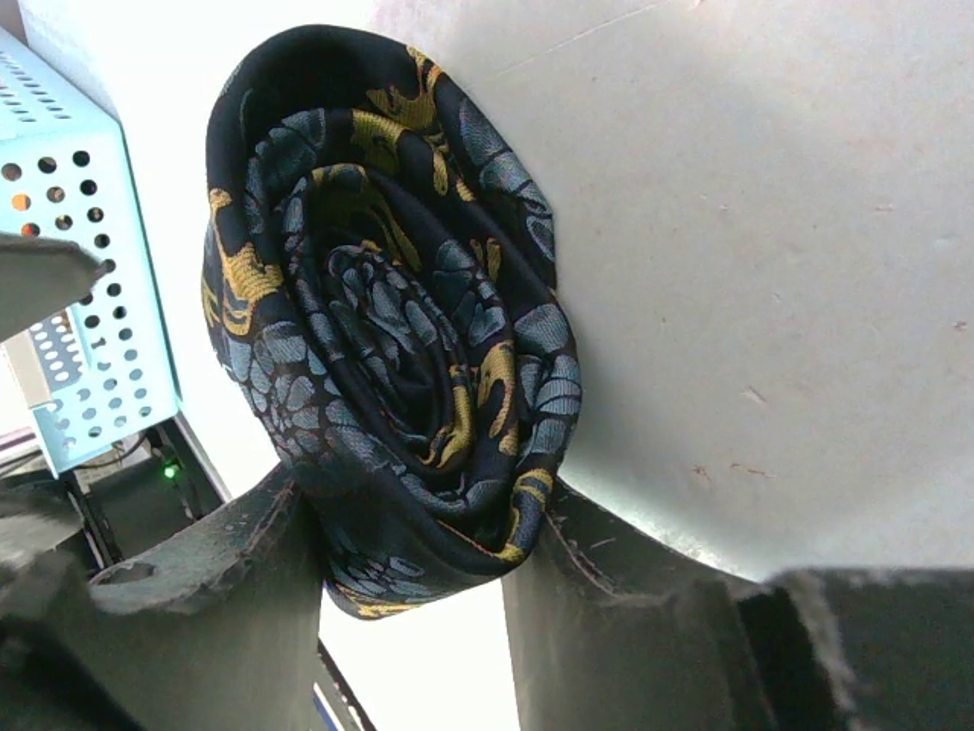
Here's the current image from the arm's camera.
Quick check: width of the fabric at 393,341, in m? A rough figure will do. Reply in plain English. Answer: To grasp the fabric at 393,341, the gripper must open about 0.06 m.
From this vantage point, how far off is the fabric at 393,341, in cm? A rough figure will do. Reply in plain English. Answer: The fabric at 393,341 is at a depth of 11 cm.
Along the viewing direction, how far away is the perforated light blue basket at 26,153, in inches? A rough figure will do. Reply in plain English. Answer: Seen from the camera, the perforated light blue basket at 26,153 lies at a depth of 12 in.
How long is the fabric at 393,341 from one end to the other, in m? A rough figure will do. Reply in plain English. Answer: The estimate for the length of the fabric at 393,341 is 0.09 m.
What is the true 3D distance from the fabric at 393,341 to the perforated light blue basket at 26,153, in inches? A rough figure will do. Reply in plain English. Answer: As the crow flies, the fabric at 393,341 to the perforated light blue basket at 26,153 is 11 in.
